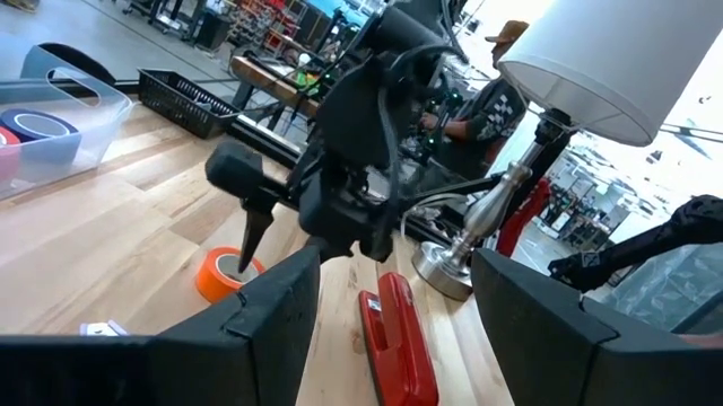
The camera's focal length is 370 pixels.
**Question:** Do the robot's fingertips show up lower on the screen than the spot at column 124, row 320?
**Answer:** no

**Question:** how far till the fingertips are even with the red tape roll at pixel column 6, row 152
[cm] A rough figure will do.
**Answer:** about 18 centimeters

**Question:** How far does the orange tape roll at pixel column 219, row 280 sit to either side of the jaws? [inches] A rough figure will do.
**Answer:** 6 inches left

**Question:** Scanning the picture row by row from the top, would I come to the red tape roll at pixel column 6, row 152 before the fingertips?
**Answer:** yes

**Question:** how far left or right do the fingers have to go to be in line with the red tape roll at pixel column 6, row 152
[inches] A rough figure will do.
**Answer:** 11 inches left

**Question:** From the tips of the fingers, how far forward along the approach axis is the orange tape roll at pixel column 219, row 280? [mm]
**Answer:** about 193 millimeters

